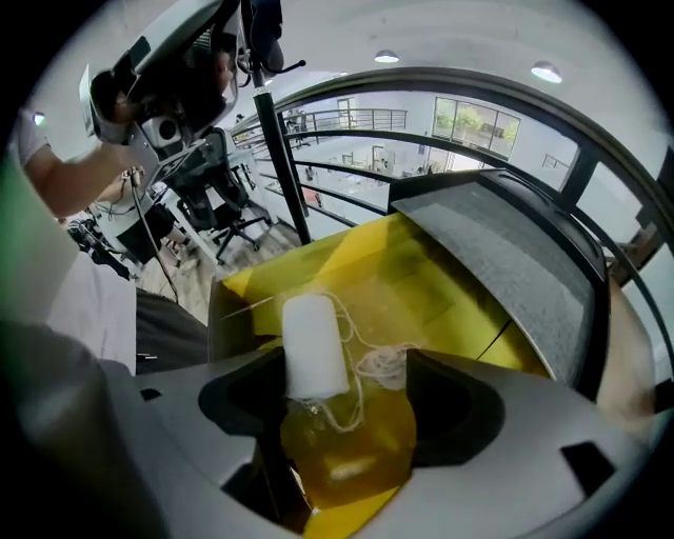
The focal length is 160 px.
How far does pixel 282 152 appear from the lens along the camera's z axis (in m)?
0.446

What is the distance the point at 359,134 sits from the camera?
51.4 cm

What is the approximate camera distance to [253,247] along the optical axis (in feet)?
4.780

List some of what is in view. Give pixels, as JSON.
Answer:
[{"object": "open yellow box", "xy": [453, 285]}, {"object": "pale string", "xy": [379, 362]}]

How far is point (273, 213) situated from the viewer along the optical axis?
159.7 cm

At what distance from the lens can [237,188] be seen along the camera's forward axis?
1140 mm

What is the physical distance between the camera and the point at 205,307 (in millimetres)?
1080

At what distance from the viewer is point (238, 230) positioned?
139.4 centimetres

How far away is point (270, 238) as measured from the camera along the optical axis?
1.519 m
